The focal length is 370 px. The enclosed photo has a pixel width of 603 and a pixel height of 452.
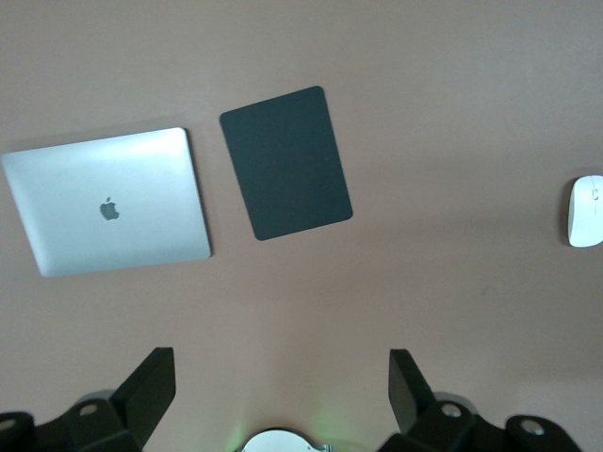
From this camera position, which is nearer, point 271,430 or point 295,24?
point 295,24

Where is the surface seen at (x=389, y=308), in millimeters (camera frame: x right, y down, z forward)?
(146, 134, 625)

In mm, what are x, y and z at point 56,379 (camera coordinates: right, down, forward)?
(-473, 284, 689)

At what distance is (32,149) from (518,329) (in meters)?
0.86

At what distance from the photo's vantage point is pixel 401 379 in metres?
0.13

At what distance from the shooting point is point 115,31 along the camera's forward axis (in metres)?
0.53

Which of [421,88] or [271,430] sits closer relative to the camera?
[421,88]

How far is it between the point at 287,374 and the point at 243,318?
0.14 metres

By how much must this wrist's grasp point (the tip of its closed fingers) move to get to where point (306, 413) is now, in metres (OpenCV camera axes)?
(0.015, 0.286, 0.523)

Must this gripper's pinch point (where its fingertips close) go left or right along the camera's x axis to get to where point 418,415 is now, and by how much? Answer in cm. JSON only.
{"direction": "right", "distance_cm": 4.6}

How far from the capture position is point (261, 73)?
1.756 ft

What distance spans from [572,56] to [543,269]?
32.3 cm

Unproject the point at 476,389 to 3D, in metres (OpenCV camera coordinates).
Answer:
(0.313, 0.290, 0.660)

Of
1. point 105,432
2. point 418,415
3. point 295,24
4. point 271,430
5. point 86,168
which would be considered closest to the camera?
point 105,432

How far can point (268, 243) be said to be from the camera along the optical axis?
603 millimetres

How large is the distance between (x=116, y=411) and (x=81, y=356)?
2.285 ft

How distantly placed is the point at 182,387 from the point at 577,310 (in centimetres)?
71.4

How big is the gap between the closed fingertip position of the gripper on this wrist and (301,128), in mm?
443

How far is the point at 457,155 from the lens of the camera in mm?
555

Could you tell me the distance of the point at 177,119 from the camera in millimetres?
557

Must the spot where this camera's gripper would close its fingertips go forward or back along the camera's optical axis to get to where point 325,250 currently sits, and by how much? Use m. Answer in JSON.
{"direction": "forward", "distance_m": 0.438}

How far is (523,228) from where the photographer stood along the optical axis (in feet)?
1.91

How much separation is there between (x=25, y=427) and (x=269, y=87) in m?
0.52

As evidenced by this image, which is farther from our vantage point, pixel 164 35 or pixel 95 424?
pixel 164 35

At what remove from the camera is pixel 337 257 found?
60.5 cm

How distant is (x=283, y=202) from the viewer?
0.58m

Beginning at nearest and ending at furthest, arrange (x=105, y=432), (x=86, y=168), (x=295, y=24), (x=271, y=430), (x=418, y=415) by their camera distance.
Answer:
(x=105, y=432), (x=418, y=415), (x=295, y=24), (x=86, y=168), (x=271, y=430)
